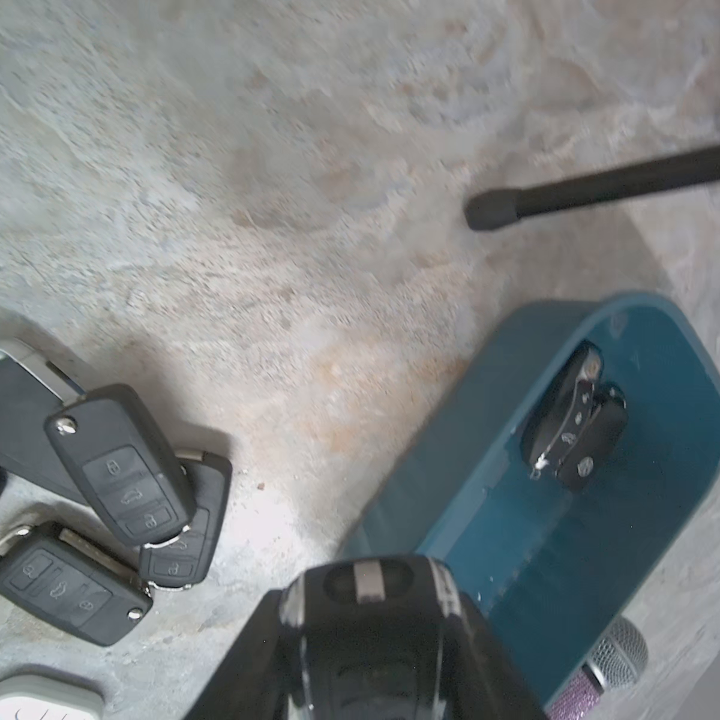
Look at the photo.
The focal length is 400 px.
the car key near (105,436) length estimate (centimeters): 7
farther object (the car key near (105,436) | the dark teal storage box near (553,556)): dark teal storage box
